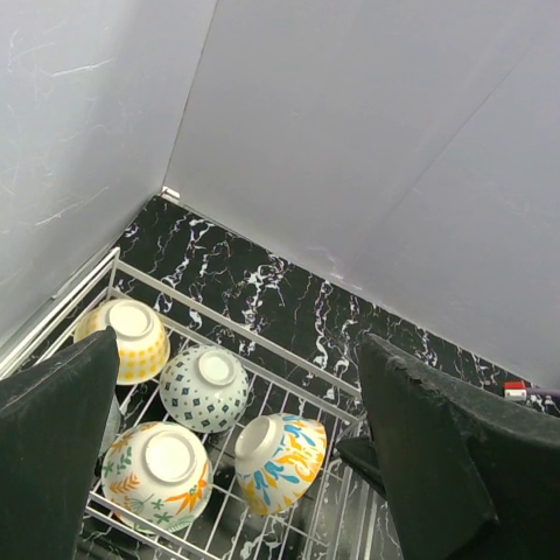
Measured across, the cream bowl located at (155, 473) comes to 11.5 cm.
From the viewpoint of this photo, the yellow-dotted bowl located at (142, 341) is 54.9 cm away.
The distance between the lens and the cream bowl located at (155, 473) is 44.7 cm.
